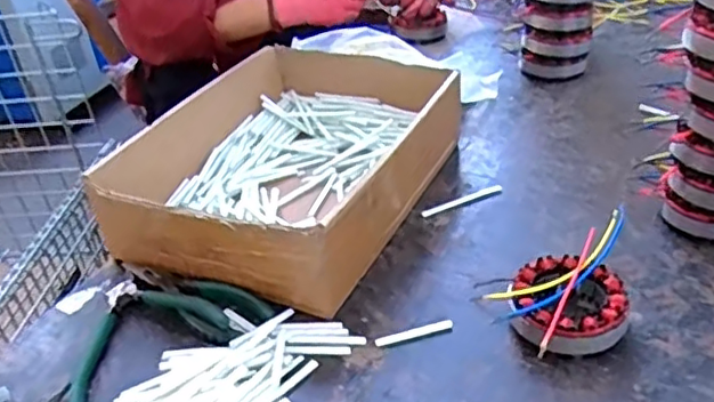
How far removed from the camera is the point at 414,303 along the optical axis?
0.563m

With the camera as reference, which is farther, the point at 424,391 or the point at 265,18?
the point at 265,18

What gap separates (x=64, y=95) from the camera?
49.57 inches

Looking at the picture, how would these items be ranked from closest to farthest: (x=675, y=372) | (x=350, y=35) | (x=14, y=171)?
(x=675, y=372) < (x=350, y=35) < (x=14, y=171)

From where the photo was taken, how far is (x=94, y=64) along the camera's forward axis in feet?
4.107

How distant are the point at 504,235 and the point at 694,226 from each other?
16.6 cm

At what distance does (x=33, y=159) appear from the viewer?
1.341 meters

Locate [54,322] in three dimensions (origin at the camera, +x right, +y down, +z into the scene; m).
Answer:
(-0.252, 0.101, 0.585)

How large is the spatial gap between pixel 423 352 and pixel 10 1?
184.9 cm

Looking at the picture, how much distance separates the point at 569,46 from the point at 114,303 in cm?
60.8

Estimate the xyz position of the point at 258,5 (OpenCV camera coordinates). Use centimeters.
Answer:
(-14.3, -28.4, 100.2)

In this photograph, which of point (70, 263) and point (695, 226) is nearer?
point (695, 226)

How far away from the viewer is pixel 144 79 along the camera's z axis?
1199 millimetres

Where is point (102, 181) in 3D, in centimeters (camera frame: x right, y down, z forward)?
(-22.2, -1.7, 60.8)

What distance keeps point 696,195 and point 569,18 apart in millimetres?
331

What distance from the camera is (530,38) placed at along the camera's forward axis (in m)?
0.860

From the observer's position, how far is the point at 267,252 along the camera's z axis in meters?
0.540

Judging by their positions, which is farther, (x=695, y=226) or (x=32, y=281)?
(x=32, y=281)

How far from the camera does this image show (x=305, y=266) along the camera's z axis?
0.533 meters

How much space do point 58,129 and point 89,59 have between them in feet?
0.539

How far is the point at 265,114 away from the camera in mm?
786

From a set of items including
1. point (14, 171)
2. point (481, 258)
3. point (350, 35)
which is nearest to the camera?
point (481, 258)

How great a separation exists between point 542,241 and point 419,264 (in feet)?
0.368
